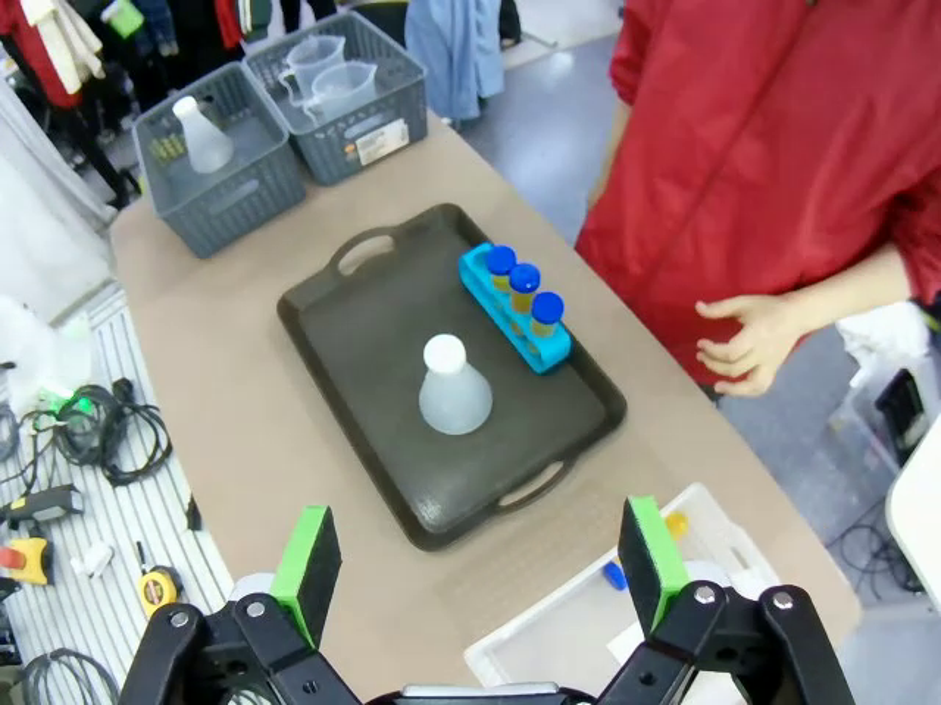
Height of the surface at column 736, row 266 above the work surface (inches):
3.7
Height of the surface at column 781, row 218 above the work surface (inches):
7.3
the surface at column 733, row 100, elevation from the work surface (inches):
10.3
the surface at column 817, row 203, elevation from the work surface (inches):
8.8
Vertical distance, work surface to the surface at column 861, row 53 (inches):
15.1
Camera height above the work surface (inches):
23.3
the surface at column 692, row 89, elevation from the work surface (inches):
9.6
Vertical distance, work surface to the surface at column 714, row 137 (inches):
8.4
